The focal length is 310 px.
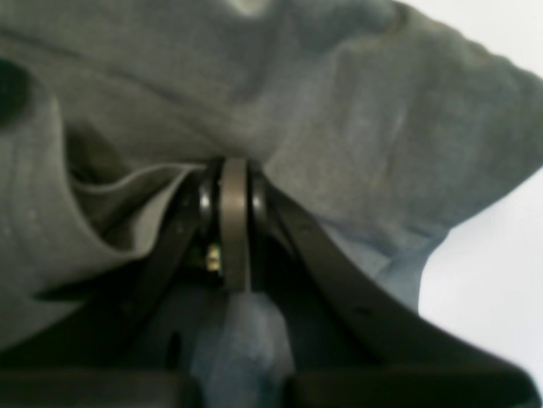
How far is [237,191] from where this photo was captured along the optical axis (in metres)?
0.091

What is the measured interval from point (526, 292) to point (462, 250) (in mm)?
46

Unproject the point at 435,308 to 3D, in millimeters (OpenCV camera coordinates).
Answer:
(71, 46, 144)

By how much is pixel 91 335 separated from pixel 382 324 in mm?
49

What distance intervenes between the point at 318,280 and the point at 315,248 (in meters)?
0.011

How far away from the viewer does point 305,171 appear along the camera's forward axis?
0.115 metres

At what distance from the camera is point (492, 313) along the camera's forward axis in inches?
6.02

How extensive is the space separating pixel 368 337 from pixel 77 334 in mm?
48

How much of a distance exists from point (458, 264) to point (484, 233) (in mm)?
16

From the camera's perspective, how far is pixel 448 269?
0.454 ft

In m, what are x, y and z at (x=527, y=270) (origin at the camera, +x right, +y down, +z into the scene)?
(0.113, 0.029, 0.150)

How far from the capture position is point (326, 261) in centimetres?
7.1

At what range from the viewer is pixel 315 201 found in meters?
0.115

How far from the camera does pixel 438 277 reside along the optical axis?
0.453 feet

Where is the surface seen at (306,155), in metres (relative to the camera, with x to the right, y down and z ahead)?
(0.012, -0.018, 0.115)

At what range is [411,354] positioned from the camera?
50mm

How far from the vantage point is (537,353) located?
0.169m
